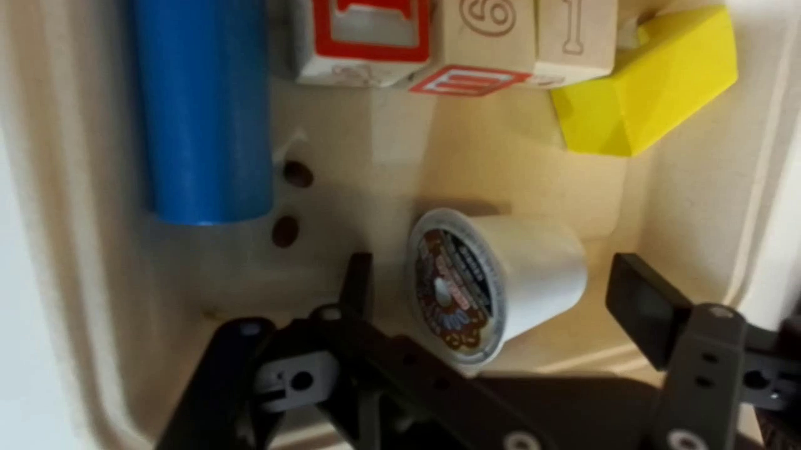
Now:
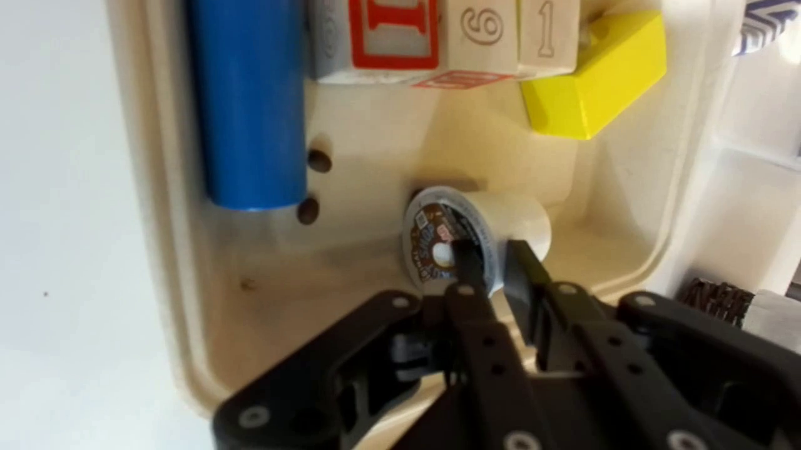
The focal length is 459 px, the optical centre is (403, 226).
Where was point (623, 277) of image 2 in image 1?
hidden
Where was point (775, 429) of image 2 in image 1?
on the gripper
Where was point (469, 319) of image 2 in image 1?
on the gripper
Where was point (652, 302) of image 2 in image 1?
on the gripper
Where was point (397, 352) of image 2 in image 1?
on the gripper
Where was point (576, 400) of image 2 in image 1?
on the gripper
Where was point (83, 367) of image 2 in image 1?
out of view
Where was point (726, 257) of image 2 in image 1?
out of view
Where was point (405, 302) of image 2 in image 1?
on the gripper
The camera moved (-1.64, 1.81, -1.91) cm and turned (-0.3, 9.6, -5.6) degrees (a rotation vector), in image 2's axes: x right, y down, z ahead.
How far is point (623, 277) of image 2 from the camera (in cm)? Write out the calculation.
In image 1: hidden, so can't triangulate
Depth ≈ 22.3 cm
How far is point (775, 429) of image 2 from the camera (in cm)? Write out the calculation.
In image 1: it moves with the camera, so can't triangulate
Depth ≈ 9.0 cm
